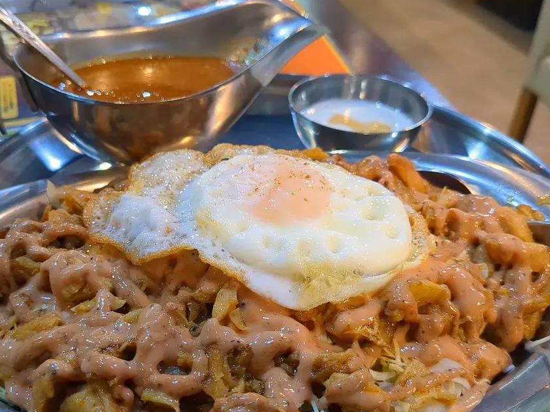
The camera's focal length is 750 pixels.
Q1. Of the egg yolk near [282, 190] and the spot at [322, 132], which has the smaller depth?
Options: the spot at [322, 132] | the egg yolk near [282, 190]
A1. the egg yolk near [282, 190]

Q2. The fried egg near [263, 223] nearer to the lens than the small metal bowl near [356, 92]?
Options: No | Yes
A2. Yes

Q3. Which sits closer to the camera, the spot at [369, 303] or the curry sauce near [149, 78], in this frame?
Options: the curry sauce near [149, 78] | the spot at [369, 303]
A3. the spot at [369, 303]

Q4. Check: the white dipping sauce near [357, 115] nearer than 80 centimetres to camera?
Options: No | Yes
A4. Yes

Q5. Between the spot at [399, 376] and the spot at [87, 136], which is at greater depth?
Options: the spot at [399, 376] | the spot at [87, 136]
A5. the spot at [87, 136]

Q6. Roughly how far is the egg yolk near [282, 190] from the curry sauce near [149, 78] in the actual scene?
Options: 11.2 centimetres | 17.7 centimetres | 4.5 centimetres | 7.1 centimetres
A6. 11.2 centimetres

